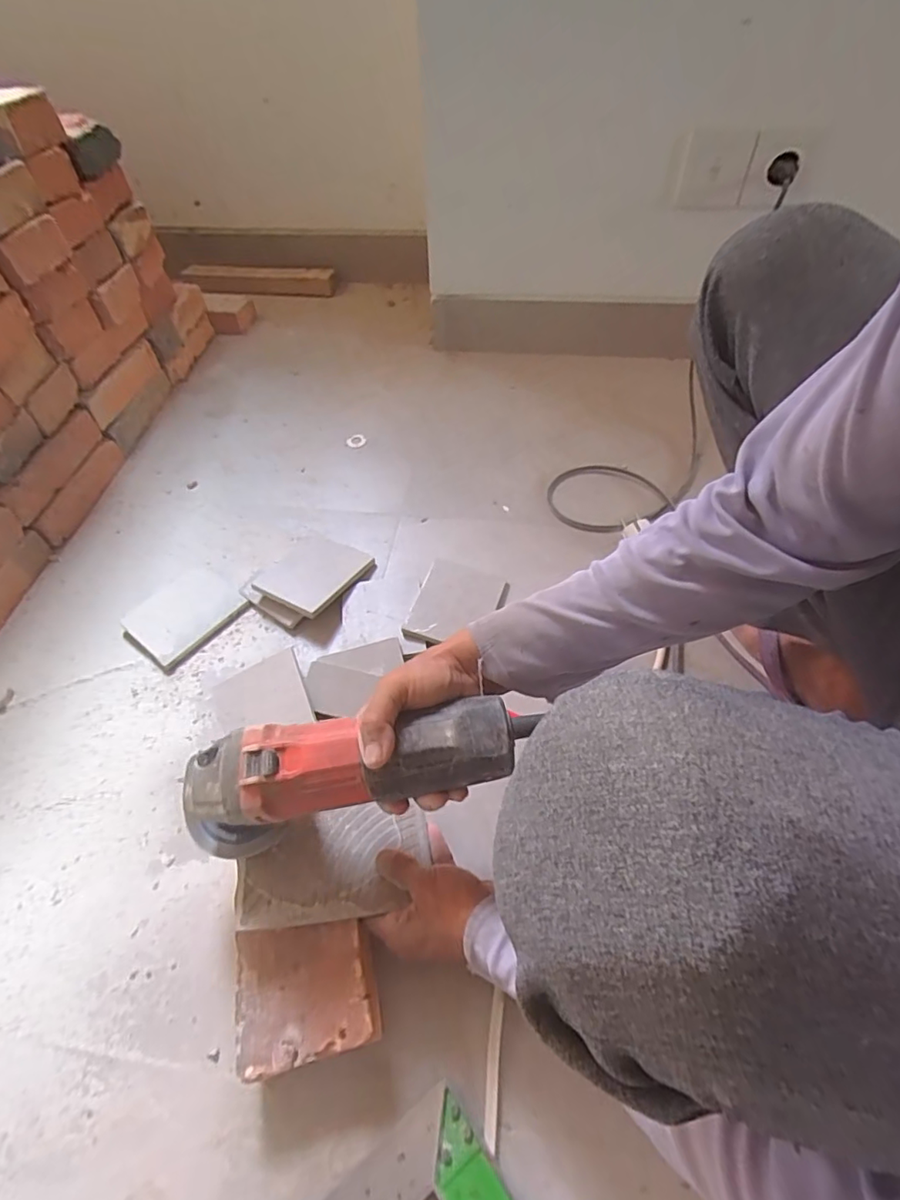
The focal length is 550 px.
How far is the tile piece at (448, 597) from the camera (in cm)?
65.6
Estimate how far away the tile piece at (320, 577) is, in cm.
68.3
